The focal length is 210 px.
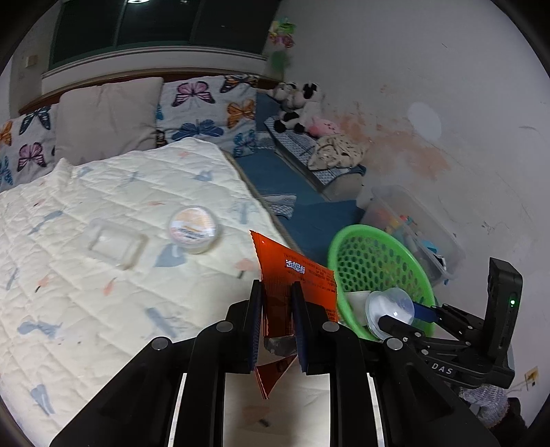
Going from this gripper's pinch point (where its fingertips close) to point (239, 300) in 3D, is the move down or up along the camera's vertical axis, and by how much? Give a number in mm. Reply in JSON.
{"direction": "down", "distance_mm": 42}

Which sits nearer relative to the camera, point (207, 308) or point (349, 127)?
point (207, 308)

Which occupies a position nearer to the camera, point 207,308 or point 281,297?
point 281,297

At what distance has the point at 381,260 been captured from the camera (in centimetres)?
44.1

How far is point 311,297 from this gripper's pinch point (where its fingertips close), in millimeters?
25

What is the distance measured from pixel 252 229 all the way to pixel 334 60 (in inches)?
51.07

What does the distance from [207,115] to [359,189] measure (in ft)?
2.89

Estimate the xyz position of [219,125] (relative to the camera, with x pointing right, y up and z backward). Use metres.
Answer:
(-0.285, 0.559, -0.965)

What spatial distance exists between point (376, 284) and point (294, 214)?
482mm

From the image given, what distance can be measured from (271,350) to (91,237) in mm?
296

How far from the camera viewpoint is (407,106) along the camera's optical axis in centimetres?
71.4

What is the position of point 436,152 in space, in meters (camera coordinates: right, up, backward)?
(0.702, 0.352, -0.667)

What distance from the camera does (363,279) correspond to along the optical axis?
1.594 feet

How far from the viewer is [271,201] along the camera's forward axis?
2.896ft

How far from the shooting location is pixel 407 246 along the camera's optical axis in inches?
23.95

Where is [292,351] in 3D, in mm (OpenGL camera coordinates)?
(11, -72, -116)

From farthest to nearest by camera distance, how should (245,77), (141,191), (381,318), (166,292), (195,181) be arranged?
(245,77) > (195,181) > (141,191) > (166,292) > (381,318)

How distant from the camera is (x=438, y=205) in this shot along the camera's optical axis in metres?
0.72

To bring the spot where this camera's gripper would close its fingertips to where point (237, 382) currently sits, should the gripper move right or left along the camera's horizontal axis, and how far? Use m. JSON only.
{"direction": "left", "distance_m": 0.037}

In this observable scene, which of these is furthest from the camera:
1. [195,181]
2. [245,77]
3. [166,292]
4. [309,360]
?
[245,77]

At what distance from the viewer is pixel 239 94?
943 mm

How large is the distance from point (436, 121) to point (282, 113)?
3.015ft

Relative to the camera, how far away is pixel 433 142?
2.191 feet

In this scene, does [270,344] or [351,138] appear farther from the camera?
[351,138]

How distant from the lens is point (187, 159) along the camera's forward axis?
0.42 metres

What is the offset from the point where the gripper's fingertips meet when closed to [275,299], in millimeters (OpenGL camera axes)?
(1, -3, 13)

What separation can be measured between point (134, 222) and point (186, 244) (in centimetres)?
11.4
